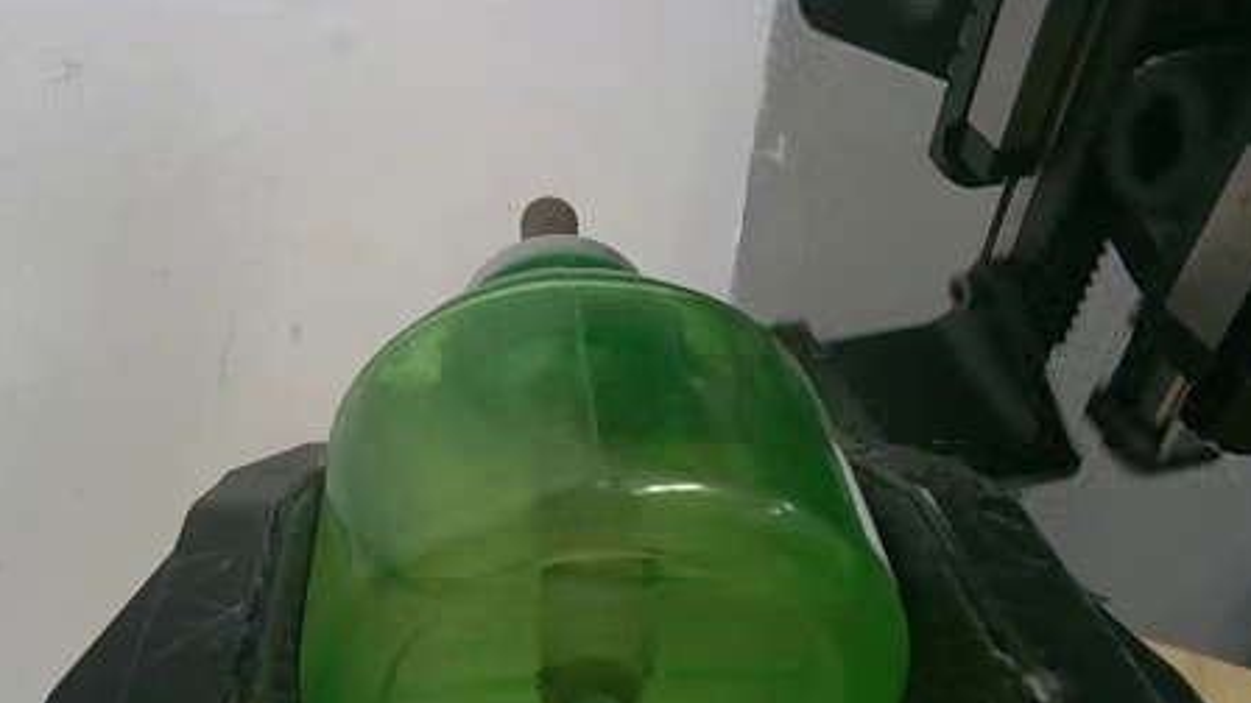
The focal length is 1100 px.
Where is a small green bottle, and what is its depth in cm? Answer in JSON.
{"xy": [607, 634], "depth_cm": 7.2}
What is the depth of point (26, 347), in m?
0.22
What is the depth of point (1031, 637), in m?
0.07
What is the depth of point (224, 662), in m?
0.07
